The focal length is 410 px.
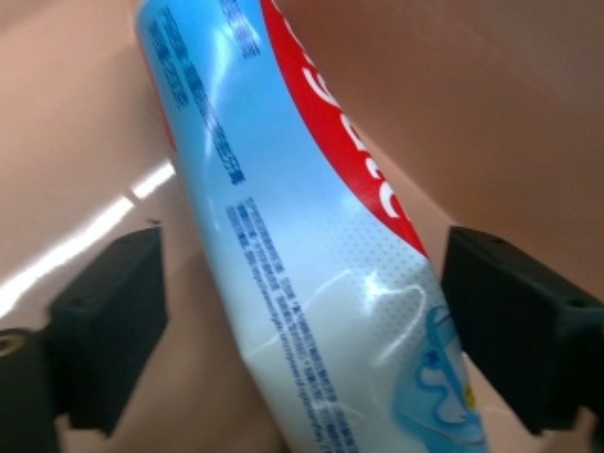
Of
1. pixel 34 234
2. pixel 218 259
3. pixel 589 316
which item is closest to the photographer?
pixel 589 316

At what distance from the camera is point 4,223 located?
0.377ft

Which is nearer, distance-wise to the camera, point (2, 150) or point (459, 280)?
point (459, 280)

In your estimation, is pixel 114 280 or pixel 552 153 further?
pixel 552 153

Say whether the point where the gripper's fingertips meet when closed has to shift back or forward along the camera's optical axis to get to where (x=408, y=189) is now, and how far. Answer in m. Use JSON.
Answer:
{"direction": "forward", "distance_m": 0.023}

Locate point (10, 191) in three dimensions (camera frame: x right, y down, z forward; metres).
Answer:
(-0.089, -0.011, 0.117)

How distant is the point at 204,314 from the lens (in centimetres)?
12.1

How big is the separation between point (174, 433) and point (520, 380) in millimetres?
88

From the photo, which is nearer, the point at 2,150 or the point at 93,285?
the point at 93,285

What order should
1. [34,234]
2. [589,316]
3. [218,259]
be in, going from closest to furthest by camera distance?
1. [589,316]
2. [218,259]
3. [34,234]

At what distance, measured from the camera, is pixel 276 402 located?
85 mm

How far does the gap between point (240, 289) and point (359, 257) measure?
0.087 ft

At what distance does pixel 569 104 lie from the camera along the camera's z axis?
0.290 ft

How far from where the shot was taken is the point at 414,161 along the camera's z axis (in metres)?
0.132

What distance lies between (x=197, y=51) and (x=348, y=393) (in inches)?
3.24

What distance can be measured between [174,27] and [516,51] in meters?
0.075

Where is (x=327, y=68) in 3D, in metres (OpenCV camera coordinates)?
(0.008, -0.050, 0.130)

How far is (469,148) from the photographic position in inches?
4.49

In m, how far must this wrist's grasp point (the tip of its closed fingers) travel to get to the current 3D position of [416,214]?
0.045

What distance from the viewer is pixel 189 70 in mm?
93

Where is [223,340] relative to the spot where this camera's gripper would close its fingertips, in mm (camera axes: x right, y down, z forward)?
(-23, 26, 6)

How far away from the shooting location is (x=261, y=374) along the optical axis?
3.34 inches

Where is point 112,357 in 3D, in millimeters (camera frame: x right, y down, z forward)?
(-32, 22, 66)

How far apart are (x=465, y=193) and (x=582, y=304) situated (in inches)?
2.53

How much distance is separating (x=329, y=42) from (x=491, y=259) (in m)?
0.078

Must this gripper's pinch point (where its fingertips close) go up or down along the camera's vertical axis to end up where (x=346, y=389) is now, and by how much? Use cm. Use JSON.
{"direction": "down", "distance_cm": 2.6}

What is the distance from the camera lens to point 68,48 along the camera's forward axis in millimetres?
130
